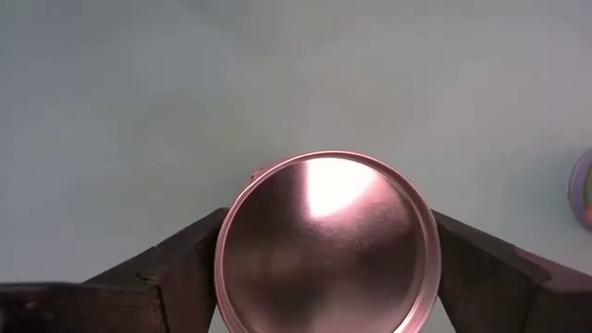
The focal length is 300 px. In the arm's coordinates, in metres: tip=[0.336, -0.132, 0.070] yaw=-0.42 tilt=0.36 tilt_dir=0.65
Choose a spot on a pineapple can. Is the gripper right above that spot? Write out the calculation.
Pineapple can: pixel (326, 245)
Going straight down, the gripper lands at: (326, 221)
Gap right in the picture ≈ -0.006 m
Gap up in the picture ≈ -0.001 m
Picture right, in the arm's axes = (cos(yaw), sin(yaw)) = (cos(-0.42), sin(-0.42)) = (0.913, -0.408)
Picture up, in the arm's axes = (-sin(yaw), cos(yaw)) = (0.408, 0.913)
Move = gap right * picture right + gap up * picture up = -0.006 * (0.913, -0.408) + (-0.001) * (0.408, 0.913) = (-0.006, 0.002) m
New position = tip + move = (0.336, -0.132) + (-0.006, 0.002) = (0.330, -0.130) m
Length of the move = sqrt((-0.006)^2 + 0.002^2) = 0.006 m
Lined up (within 0.02 m)? 0.006 < 0.02, so yes
